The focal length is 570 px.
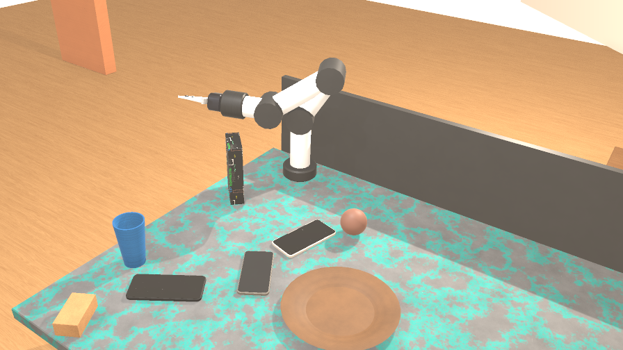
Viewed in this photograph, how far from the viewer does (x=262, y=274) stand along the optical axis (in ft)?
4.188

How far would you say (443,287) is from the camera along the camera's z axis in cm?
127.2

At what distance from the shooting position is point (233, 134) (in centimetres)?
150.8

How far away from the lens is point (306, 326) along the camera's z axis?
45.12 inches

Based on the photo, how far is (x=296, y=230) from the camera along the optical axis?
142.3 cm

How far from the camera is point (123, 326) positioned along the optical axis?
3.744ft

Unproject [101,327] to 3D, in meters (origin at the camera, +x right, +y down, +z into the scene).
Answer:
(-0.418, 0.303, 1.138)

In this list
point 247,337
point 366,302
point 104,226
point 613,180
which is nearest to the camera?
point 247,337

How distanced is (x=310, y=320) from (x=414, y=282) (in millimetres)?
264

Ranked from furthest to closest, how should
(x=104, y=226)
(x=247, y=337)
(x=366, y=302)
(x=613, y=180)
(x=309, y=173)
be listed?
1. (x=104, y=226)
2. (x=309, y=173)
3. (x=613, y=180)
4. (x=366, y=302)
5. (x=247, y=337)

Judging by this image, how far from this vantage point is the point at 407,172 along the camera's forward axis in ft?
5.351

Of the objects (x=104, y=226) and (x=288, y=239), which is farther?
(x=104, y=226)

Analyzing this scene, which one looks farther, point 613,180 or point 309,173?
point 309,173

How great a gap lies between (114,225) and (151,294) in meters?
0.172

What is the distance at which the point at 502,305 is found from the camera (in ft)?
4.025

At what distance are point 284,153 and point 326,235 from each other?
0.446 meters

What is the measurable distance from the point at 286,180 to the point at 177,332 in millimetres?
619

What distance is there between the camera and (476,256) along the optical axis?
136.9cm

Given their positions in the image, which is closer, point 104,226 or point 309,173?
point 309,173

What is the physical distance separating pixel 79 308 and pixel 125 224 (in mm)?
222

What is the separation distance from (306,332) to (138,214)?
1.527 ft

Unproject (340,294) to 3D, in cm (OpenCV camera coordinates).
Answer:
(6.2, 25.9, 123.5)

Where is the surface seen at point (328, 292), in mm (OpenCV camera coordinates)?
(37, 255, 1239)
